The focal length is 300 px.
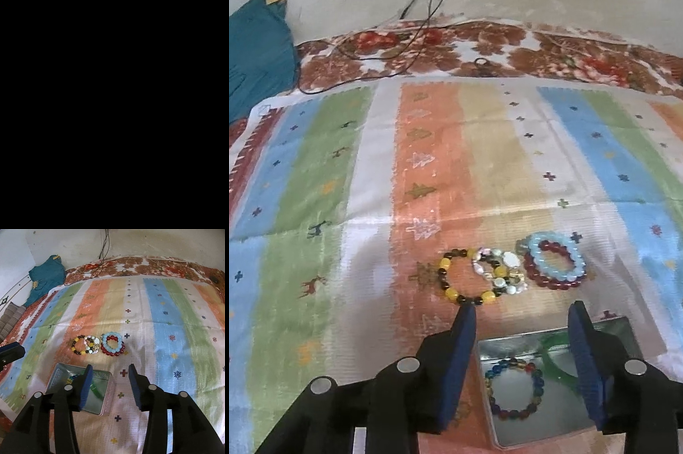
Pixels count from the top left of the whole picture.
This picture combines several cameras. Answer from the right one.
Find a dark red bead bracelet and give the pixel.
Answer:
(539,277)

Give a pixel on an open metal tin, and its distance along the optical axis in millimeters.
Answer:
(516, 440), 217 millimeters

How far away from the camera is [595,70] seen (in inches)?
28.77

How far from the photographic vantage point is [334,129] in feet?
1.704

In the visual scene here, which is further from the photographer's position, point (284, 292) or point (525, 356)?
point (284, 292)

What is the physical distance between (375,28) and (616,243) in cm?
94.0

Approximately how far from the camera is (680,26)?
71.7 cm

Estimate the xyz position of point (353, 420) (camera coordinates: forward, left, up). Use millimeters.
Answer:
(69, 33, -54)

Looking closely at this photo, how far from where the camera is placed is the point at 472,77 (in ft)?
2.191

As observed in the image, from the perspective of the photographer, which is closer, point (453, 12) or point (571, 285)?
point (571, 285)

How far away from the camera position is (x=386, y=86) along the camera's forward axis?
0.619m

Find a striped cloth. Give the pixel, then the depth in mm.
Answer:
(468, 151), 476 mm

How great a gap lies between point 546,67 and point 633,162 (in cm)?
41.4

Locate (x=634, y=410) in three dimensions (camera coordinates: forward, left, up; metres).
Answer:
(0.055, -0.043, -0.047)

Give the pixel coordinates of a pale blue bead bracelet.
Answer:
[555,253]

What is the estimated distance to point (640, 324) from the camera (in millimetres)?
282

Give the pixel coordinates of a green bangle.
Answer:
(555, 358)

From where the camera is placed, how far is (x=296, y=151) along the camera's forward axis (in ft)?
1.594

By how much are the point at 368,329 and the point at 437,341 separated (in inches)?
8.89

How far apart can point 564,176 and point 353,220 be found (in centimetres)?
31.8

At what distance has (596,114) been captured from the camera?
0.584 meters

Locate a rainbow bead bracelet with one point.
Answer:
[515,387]

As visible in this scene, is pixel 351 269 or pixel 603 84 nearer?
pixel 351 269
